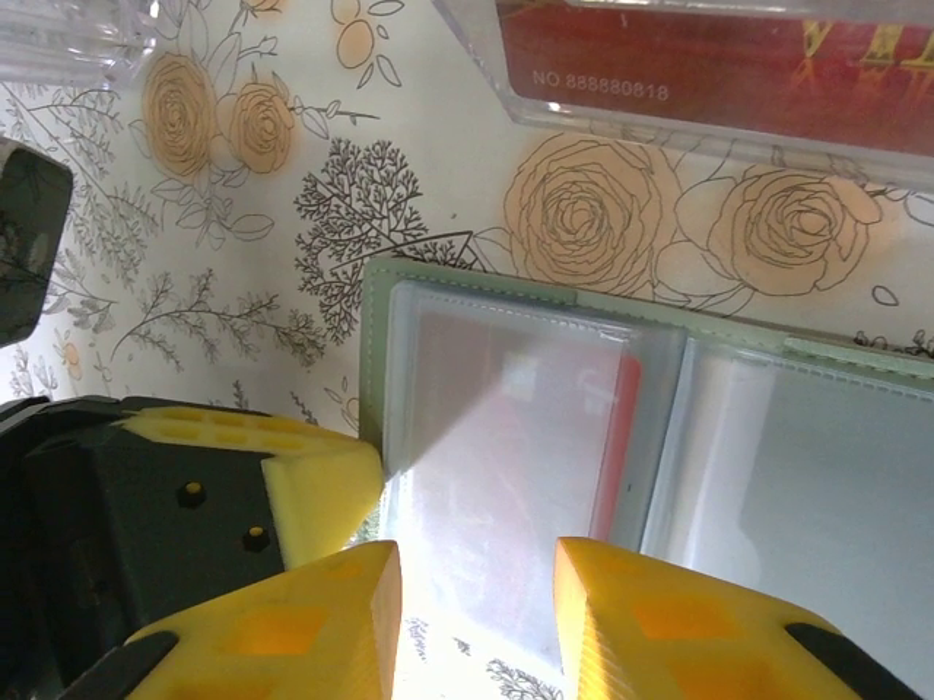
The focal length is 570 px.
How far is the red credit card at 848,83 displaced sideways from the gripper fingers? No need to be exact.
It's 55 mm to the right.
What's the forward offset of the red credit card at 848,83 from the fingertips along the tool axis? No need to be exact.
It's 23 mm.
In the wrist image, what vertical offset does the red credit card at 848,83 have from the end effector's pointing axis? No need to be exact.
It's 72 mm up.
